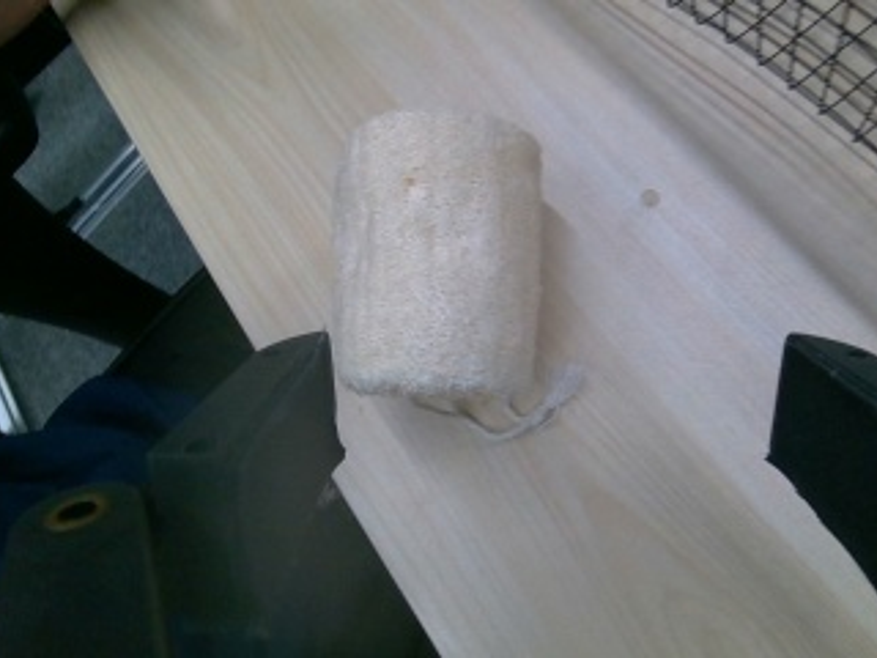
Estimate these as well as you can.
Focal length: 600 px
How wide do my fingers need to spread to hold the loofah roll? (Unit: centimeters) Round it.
~6 cm
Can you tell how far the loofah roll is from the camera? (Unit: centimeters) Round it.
~16 cm
